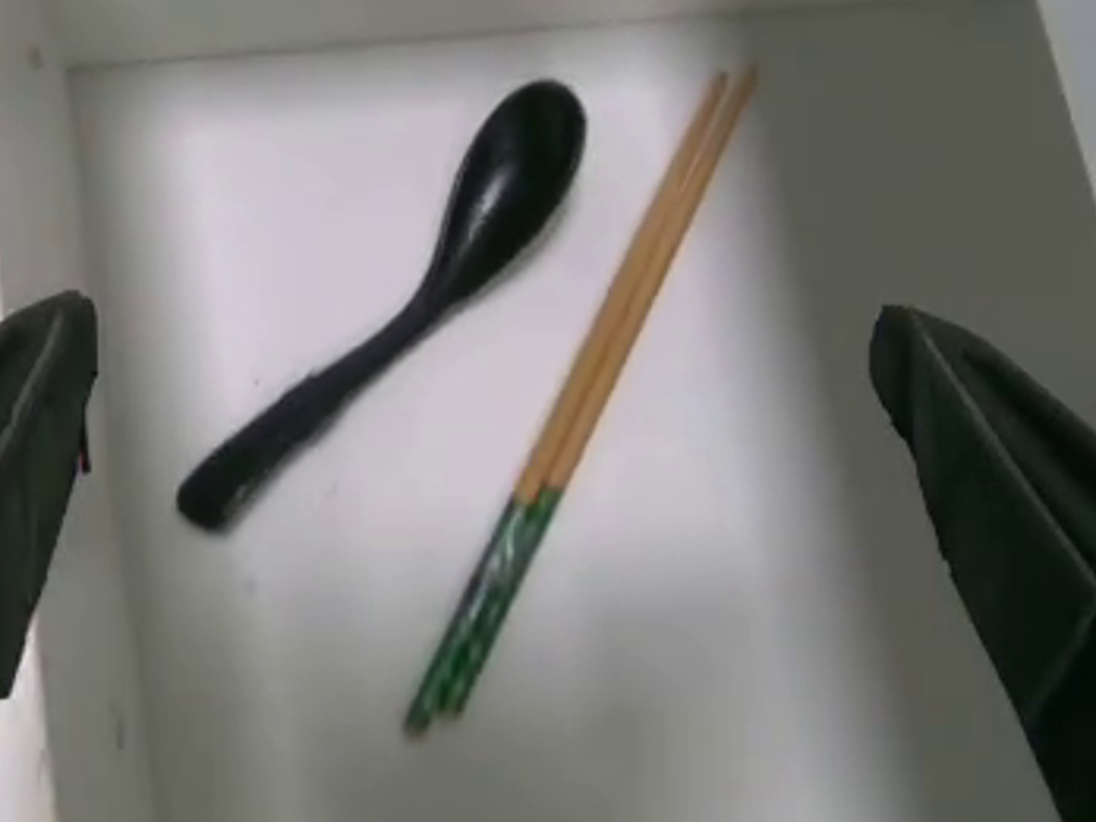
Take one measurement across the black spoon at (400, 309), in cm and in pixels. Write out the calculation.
True size ≈ 16.5 cm
Endpoints: (218, 528), (576, 100)
Apparent size = √((576 − 218)² + (528 − 100)²) = 558 px
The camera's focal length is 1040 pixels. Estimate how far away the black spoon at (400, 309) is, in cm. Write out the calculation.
Depth = focal length × true size ÷ apparent size = 1040 × 16.5 ÷ 558 = 30.8 cm
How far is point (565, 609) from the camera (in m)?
0.31
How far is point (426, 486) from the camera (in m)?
0.31
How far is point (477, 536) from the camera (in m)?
0.31
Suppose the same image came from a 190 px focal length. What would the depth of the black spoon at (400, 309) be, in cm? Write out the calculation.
Depth = focal length × true size ÷ apparent size = 190 × 16.5 ÷ 558 = 5.6 cm
